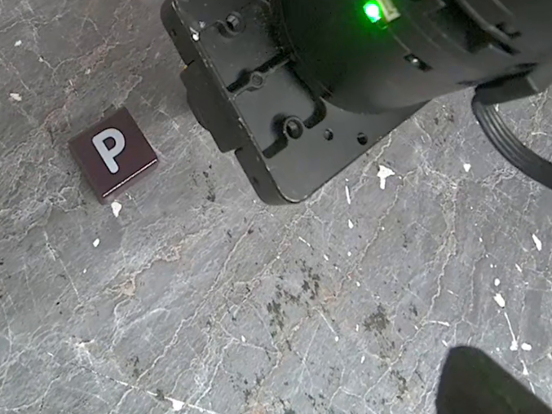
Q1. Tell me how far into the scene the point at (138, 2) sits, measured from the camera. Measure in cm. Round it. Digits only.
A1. 27

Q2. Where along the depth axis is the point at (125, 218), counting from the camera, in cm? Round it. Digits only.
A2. 24

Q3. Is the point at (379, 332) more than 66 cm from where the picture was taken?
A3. no

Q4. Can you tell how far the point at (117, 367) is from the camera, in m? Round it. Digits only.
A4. 0.23

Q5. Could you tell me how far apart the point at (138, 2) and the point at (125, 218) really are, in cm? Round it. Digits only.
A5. 11

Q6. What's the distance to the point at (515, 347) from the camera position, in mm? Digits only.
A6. 291

